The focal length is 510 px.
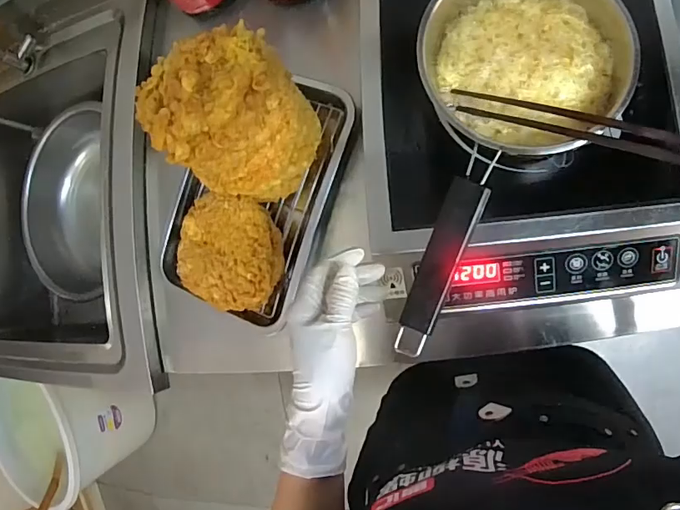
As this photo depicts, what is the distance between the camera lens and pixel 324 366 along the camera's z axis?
0.382 m

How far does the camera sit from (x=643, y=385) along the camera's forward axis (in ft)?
3.939

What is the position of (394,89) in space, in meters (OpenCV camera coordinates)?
(0.052, -0.170, 0.508)

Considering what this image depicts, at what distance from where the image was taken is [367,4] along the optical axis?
1.689 ft

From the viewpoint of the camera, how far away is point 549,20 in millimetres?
404

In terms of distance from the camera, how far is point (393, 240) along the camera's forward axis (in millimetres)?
507

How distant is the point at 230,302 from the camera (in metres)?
0.610

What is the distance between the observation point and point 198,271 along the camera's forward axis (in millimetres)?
617

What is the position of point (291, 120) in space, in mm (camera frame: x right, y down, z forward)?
(-55, -138, 526)

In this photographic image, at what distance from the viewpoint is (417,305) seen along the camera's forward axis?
1.308 ft

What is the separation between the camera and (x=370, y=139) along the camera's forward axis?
0.512m
